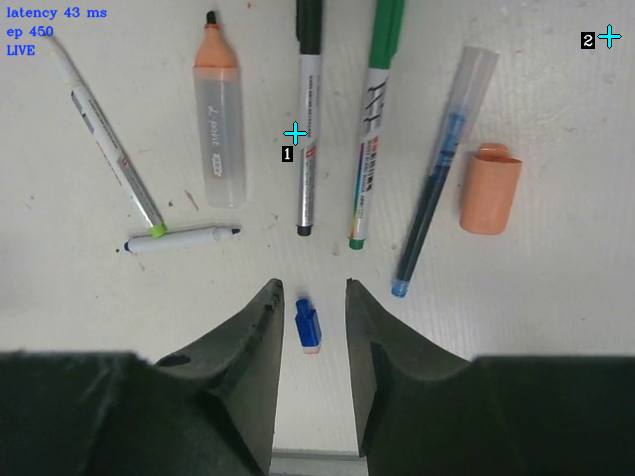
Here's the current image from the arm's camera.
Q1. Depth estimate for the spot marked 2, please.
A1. Depth: 16.9 centimetres.

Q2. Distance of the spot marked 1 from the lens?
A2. 21.6 centimetres.

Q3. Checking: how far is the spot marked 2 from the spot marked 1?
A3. Roughly 15.2 centimetres.

